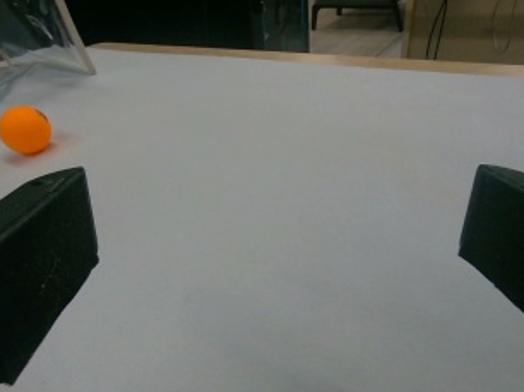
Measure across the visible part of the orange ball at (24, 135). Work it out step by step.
Physical span: about 3.9 cm
Edges: (24, 106), (24, 153)
Span in the image = 153 - 106 = 47 px
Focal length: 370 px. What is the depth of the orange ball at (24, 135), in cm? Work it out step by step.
Distance = focal length * physical span / span in the image = 370 * 3.9 / 47 = 30.7 cm
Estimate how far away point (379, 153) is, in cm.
26.4
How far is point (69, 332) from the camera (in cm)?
16.8
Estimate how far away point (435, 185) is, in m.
0.226
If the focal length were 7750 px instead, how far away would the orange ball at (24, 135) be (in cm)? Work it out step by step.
Distance = focal length * physical span / span in the image = 7750 * 3.9 / 47 = 643.1 cm
